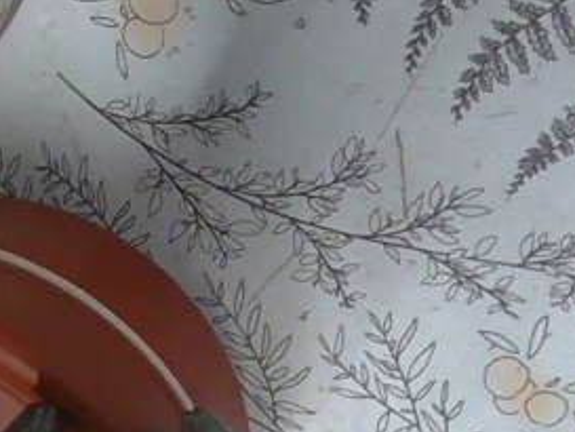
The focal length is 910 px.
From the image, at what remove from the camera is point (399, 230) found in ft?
0.62

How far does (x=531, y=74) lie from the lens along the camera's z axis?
7.05 inches

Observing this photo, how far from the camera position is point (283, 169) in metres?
0.19

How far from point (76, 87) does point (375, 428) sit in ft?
0.32

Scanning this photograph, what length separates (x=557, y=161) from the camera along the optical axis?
0.600 ft

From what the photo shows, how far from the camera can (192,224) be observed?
194 mm

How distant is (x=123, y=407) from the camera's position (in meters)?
0.14

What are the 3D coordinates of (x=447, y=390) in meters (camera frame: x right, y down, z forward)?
(0.033, 0.037, 0.198)

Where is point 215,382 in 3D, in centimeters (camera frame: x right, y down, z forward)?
(-1.4, 3.2, 17.3)

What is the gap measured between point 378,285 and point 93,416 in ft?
0.24

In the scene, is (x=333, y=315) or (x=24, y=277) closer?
(x=24, y=277)

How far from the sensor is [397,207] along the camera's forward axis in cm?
18.9

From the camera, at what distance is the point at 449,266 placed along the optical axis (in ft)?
0.63

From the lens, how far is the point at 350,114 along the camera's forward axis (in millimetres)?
184

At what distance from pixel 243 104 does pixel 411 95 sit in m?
0.03

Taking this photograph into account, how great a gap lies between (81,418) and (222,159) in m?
0.07

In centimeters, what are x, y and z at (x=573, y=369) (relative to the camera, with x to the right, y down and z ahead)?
(5.7, 3.2, 19.4)

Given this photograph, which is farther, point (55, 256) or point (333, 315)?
point (333, 315)

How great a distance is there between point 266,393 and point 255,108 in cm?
6.3

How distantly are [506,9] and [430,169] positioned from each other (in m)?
0.03
